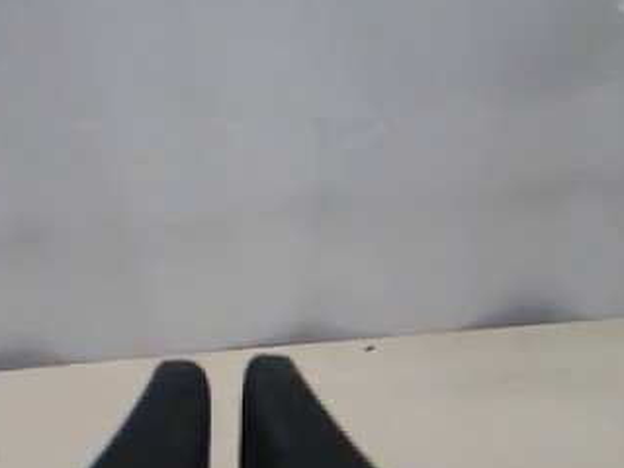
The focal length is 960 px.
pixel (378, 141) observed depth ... 66 centimetres
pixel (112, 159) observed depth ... 64 centimetres
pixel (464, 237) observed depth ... 71 centimetres
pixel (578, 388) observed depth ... 69 centimetres
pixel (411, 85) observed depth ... 64 centimetres
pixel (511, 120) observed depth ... 67 centimetres
